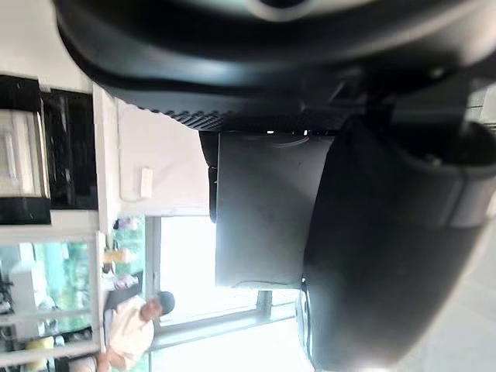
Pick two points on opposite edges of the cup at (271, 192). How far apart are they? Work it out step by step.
True size ≈ 5.9 cm
Edges: (267, 288), (275, 134)
Size in the image = √((275 - 267)² + (288 - 134)²) = 154 px
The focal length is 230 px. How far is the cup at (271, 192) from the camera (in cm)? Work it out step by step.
Depth = focal length × true size / size in the image = 230 × 5.9 / 154 = 8.8 cm
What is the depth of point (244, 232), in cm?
8.6
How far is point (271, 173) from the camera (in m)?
0.08
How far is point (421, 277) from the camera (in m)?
0.05
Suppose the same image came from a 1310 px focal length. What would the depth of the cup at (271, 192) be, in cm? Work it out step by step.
Depth = focal length × true size / size in the image = 1310 × 5.9 / 154 = 50.2 cm
